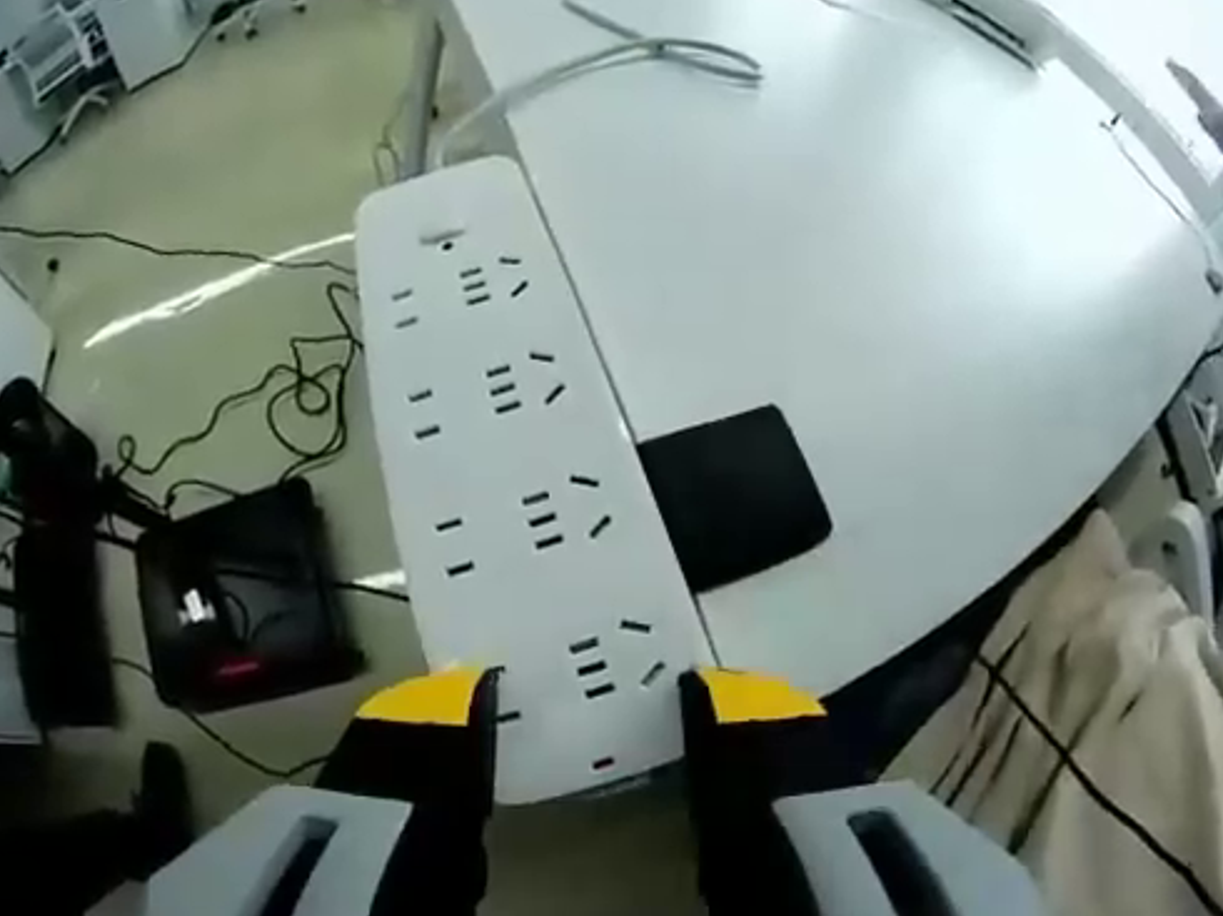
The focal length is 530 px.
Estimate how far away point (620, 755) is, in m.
0.116
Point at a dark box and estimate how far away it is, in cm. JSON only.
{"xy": [243, 610], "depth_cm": 73.4}
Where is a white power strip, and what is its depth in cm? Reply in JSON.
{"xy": [515, 482], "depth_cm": 14.6}
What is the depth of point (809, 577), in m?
0.151
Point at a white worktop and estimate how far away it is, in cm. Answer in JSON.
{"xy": [922, 305], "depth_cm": 20.6}
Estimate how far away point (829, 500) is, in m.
0.163
